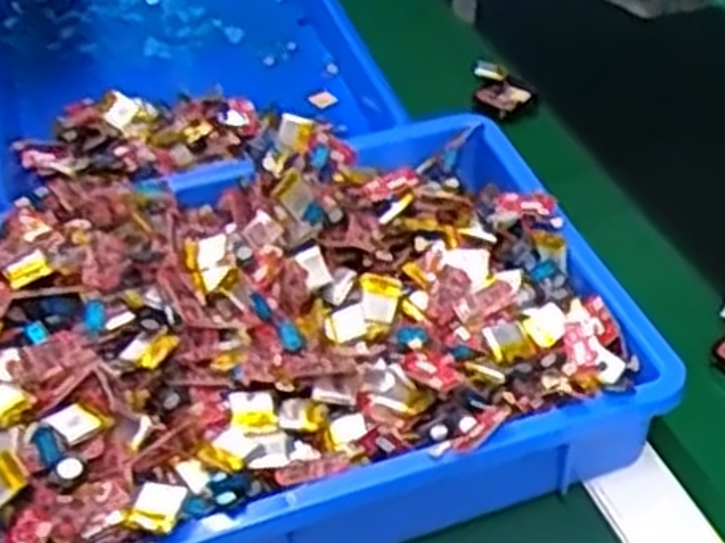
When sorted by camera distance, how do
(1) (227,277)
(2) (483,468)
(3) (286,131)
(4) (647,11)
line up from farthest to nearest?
(4) (647,11)
(3) (286,131)
(1) (227,277)
(2) (483,468)

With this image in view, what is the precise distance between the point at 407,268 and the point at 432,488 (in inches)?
4.83

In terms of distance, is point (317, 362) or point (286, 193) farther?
point (286, 193)

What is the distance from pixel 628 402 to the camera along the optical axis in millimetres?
479

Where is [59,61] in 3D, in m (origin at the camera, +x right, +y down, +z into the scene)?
(-0.213, -0.150, 0.866)

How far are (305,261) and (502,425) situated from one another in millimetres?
142

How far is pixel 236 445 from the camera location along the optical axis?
0.47 meters

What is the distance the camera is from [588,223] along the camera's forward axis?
2.308ft

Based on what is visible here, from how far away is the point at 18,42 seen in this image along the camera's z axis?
2.820ft

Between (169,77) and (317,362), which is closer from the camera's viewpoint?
(317,362)

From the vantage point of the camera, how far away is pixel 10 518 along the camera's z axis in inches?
17.79

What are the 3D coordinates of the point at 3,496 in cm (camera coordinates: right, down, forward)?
(-13.3, 8.5, 45.3)

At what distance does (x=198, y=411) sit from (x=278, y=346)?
1.97 inches

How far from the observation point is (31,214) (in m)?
0.59

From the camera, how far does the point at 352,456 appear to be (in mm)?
478

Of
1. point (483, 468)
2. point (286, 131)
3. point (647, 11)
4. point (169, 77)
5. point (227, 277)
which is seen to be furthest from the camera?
point (647, 11)

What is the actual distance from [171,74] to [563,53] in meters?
0.68

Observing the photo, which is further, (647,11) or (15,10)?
(647,11)

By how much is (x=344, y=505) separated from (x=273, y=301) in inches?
4.76

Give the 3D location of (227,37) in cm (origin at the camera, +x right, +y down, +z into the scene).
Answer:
(-9.5, -16.8, 84.9)

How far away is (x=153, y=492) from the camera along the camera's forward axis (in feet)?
1.48

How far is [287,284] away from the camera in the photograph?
1.799 feet

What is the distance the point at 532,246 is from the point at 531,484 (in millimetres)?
125
